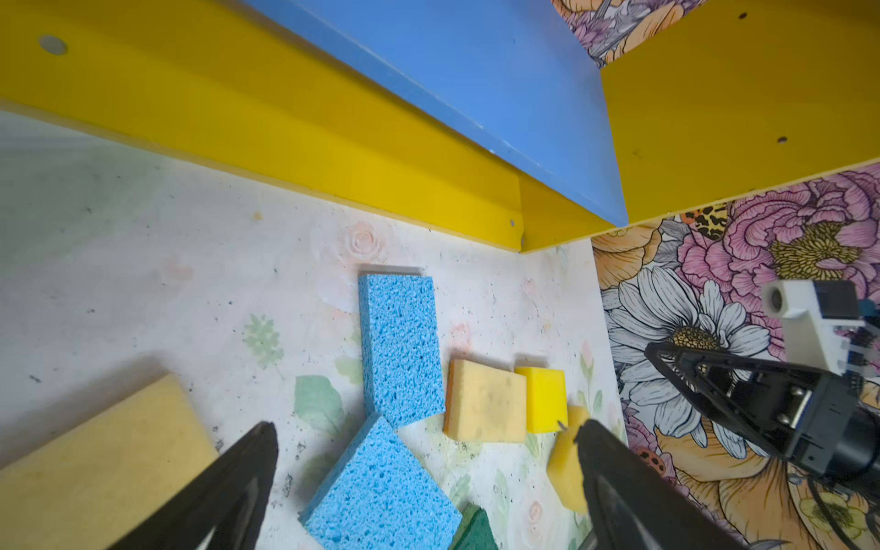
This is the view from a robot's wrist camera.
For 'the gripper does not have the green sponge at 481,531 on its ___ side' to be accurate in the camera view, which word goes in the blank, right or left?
left
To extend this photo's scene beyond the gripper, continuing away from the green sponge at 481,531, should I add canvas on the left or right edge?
left
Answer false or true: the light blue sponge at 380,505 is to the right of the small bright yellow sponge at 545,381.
false
